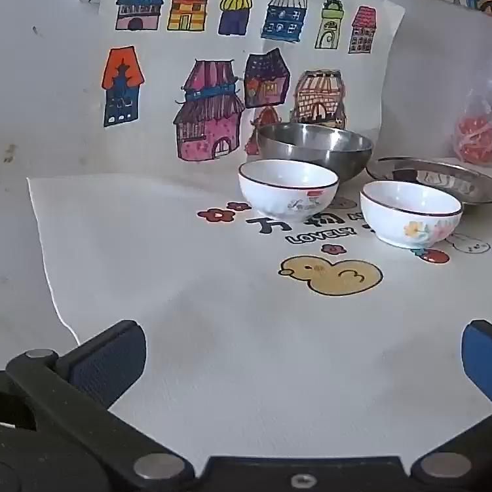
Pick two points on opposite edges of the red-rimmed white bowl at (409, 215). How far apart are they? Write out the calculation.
Real size ≈ 7.8 cm
Edges: (362, 207), (458, 225)
Size in pixels = √((458 - 362)² + (225 - 207)²) = 98 px
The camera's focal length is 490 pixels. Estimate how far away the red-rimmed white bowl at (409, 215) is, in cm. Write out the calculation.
Distance from the camera = focal length × real size / size in pixels = 490 × 7.8 / 98 = 39.0 cm
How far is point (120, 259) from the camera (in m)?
0.32
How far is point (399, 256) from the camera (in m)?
0.38
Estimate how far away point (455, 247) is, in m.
0.41
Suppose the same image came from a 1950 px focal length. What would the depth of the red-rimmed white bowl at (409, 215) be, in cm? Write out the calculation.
Distance from the camera = focal length × real size / size in pixels = 1950 × 7.8 / 98 = 155.2 cm
